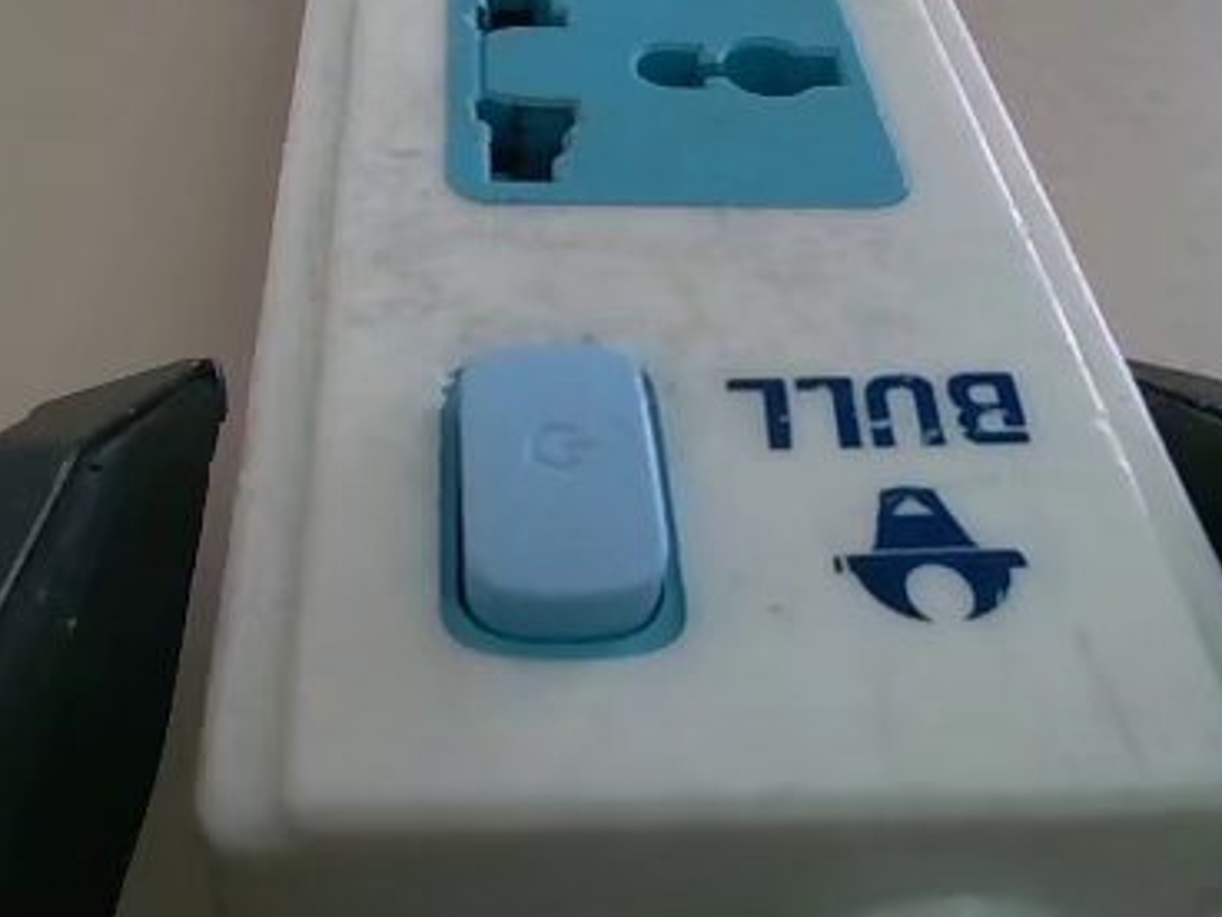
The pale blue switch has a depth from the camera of 3 inches.
